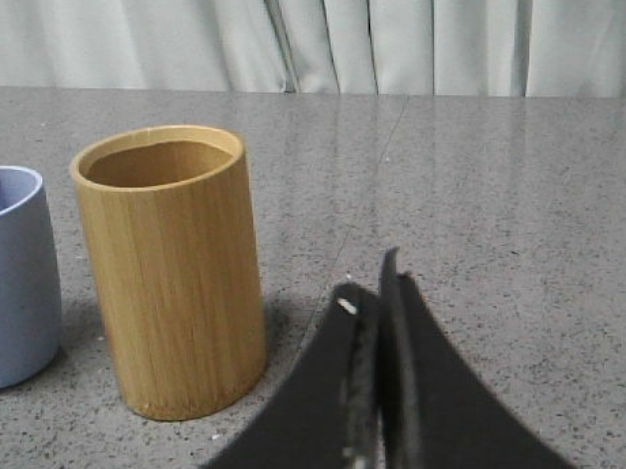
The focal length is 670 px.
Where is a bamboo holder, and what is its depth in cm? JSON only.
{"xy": [163, 190], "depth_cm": 29.4}
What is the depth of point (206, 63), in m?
0.861
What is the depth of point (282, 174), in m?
0.617
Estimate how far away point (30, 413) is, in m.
0.348
